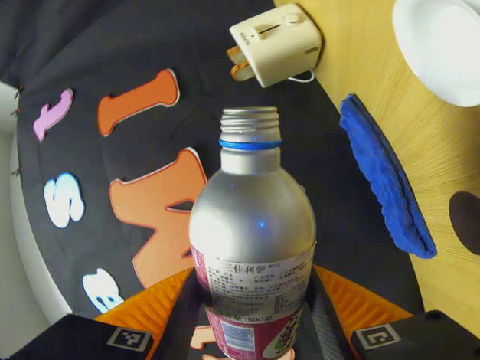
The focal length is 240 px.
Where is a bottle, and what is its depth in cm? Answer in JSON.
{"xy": [253, 227], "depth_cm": 9.2}
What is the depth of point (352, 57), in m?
0.316
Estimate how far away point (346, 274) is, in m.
0.426
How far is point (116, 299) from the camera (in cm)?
51.8
